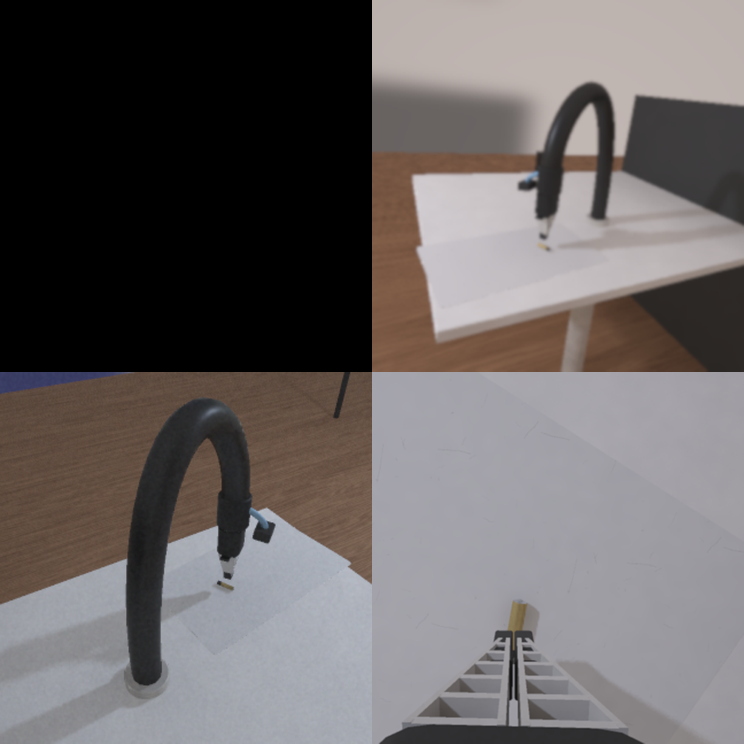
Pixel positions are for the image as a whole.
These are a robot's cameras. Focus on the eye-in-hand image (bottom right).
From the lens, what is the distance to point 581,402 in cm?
17.0

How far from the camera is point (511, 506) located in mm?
165

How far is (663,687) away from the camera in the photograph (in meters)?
0.21

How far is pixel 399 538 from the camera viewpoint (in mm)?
148

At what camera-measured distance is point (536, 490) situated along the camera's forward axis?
6.61 inches

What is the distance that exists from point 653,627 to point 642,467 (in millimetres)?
115

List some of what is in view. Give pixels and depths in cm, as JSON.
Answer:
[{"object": "battery", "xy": [517, 619], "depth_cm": 16.3}]

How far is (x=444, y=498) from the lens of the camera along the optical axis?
153mm

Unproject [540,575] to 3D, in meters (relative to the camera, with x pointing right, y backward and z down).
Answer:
(-0.015, -0.175, 0.013)

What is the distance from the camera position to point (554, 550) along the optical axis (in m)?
0.17

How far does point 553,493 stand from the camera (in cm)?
17.1

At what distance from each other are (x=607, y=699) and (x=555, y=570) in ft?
0.35

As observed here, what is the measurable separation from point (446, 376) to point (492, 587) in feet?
0.47

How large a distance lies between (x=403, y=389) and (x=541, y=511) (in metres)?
0.12

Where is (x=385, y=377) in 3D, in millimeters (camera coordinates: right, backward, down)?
(-112, -137, -117)
